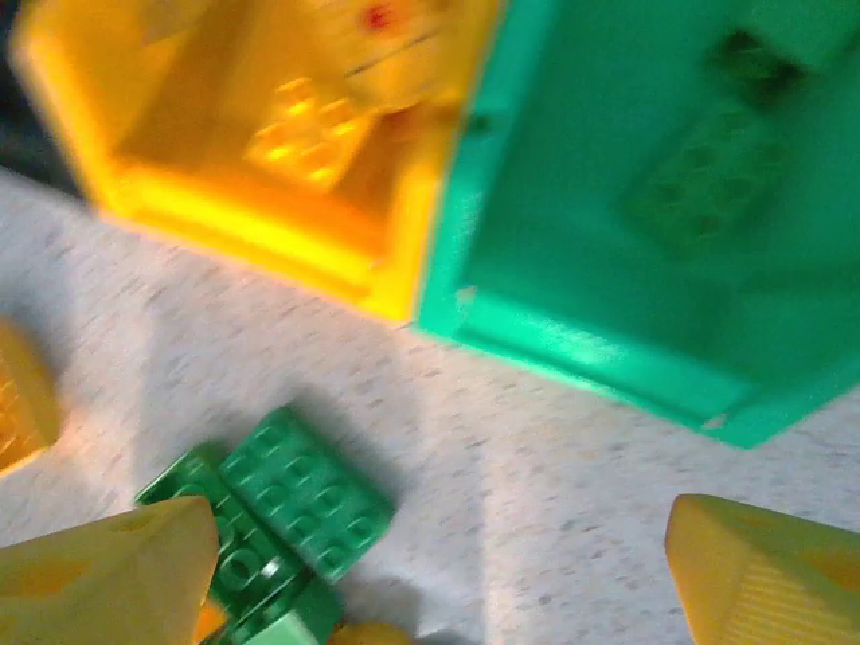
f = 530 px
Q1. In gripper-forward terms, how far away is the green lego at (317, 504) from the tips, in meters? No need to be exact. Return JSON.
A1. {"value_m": 0.08}

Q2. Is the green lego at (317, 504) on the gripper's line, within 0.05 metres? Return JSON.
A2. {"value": false}

